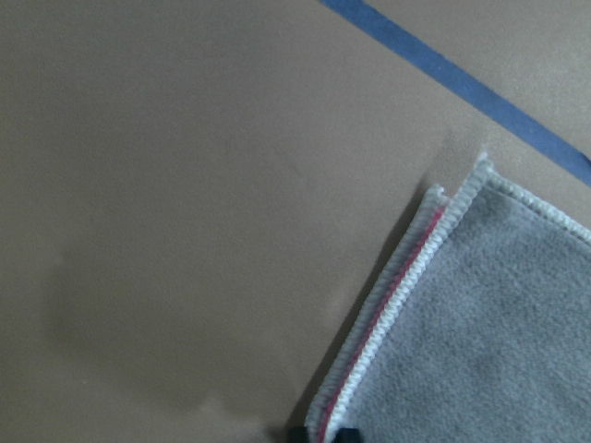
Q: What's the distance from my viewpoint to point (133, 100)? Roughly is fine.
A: 156 mm
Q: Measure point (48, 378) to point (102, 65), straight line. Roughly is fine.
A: 113 mm
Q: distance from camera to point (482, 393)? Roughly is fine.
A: 165 mm
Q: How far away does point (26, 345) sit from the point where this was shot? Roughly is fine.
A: 150 mm
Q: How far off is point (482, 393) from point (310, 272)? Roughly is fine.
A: 81 mm
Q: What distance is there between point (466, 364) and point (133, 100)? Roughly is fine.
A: 159 mm
